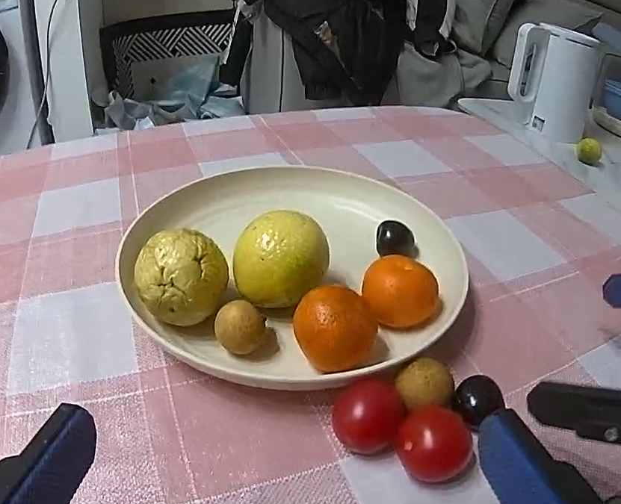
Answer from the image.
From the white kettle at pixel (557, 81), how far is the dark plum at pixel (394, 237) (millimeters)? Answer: Approx. 722 mm
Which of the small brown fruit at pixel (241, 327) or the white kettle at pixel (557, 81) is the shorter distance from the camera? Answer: The small brown fruit
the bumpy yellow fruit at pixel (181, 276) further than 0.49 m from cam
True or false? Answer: False
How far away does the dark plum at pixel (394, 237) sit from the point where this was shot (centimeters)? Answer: Approx. 27.8 cm
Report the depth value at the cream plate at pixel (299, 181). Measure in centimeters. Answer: Approx. 33.4 cm
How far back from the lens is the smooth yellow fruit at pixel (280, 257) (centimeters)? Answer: Approx. 21.8 cm
